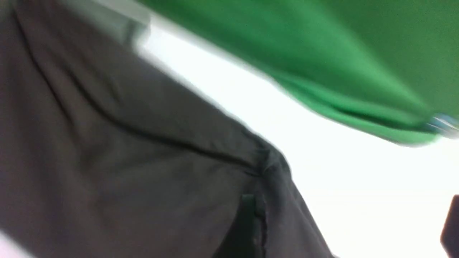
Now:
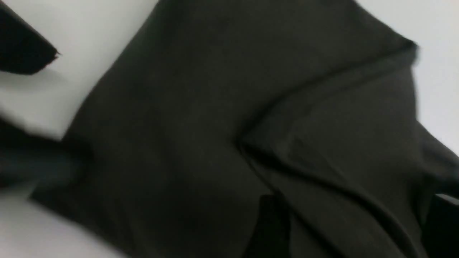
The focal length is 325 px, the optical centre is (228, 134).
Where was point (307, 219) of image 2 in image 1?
out of view
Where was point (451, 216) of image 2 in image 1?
on the gripper
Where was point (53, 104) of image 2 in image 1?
out of view
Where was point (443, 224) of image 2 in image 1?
on the gripper
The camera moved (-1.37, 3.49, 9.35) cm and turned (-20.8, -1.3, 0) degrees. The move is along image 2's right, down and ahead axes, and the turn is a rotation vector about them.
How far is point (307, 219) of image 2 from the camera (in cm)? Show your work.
Match in image 1: out of view, so can't triangulate
Depth ≈ 25.2 cm
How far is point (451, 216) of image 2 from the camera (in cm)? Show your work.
Match in image 1: it moves with the camera, so can't triangulate
Depth ≈ 11.0 cm
